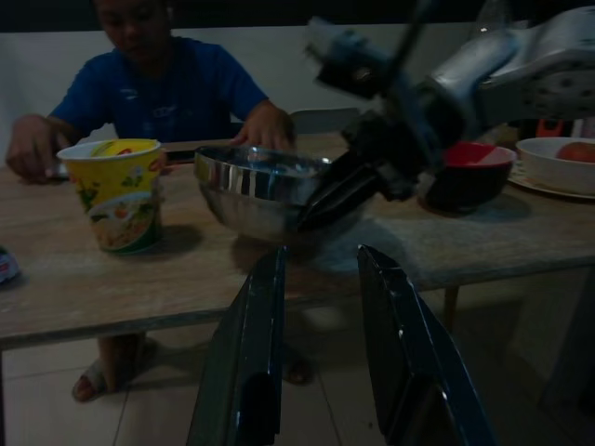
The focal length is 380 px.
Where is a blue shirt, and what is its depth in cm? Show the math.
Location: (184, 106)
Opposite edges: (65, 96), (255, 84)
Size in the image = √((255 − 65)² + (96 − 84)²) = 190 px
True size ≈ 42.7 cm
Depth = focal length × true size / size in the image = 380 × 42.7 / 190 = 85.4 cm
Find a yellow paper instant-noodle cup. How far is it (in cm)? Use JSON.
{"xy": [114, 174], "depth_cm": 31.5}
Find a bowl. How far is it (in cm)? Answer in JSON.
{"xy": [573, 177], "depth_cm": 45.6}
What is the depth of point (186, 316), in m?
0.287
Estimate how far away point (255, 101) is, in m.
0.879
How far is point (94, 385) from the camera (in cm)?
109.0
